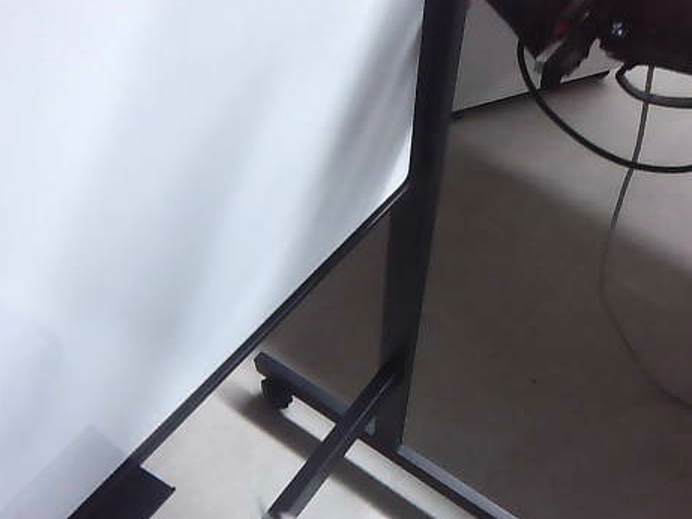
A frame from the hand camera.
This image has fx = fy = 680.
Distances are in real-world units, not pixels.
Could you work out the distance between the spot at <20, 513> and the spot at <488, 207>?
~1.296 meters
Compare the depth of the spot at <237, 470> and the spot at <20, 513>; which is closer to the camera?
the spot at <20, 513>
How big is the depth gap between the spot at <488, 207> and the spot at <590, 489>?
~0.421 meters
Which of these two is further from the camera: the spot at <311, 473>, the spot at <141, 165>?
the spot at <311, 473>
